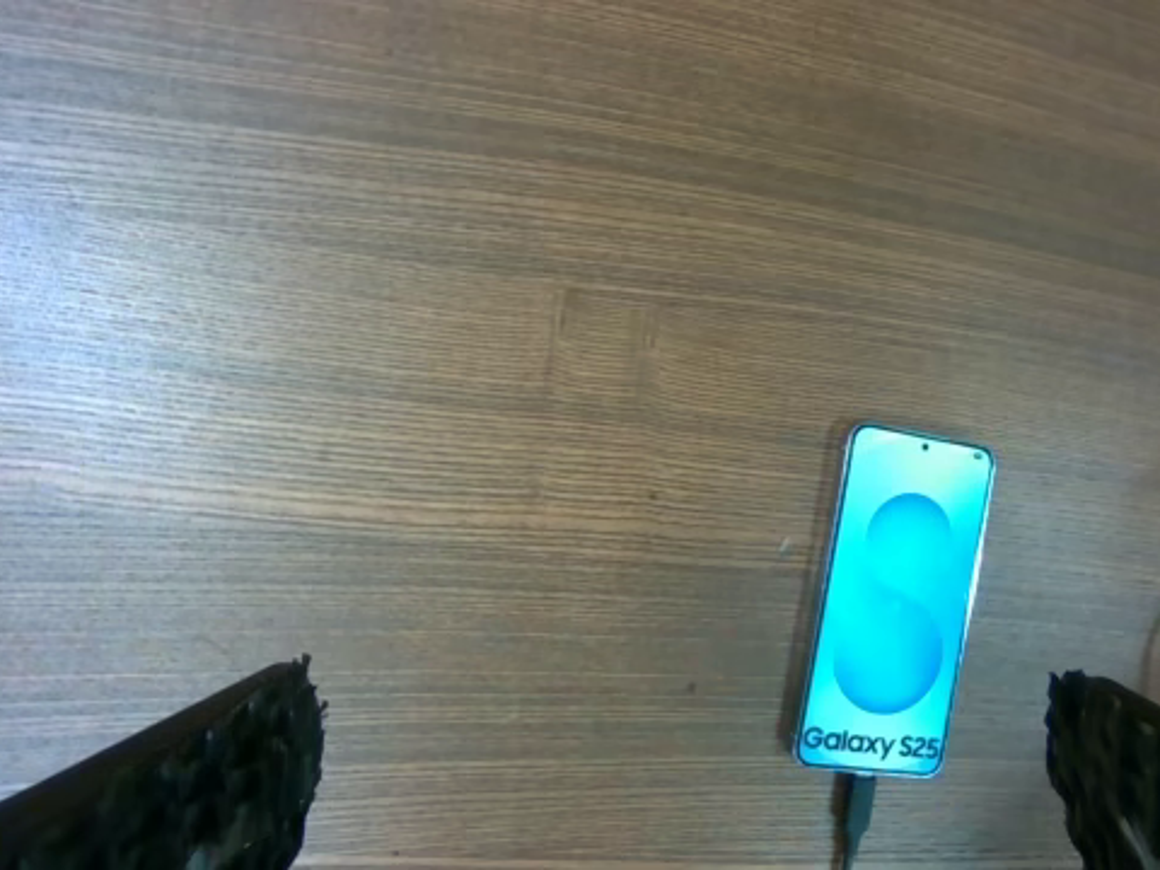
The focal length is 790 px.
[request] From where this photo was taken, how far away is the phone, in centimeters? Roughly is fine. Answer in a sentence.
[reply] Relative to the camera, the phone sits at a depth of 33 cm.
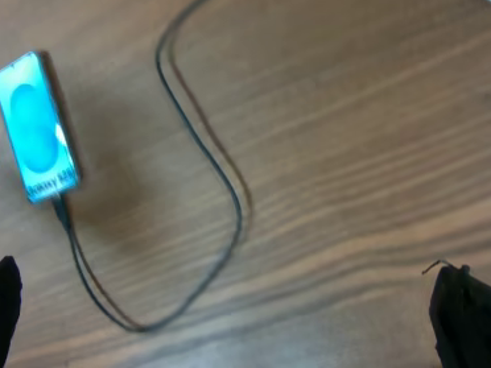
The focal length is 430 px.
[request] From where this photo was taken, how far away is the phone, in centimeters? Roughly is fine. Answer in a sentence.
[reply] Relative to the camera, the phone sits at a depth of 43 cm.
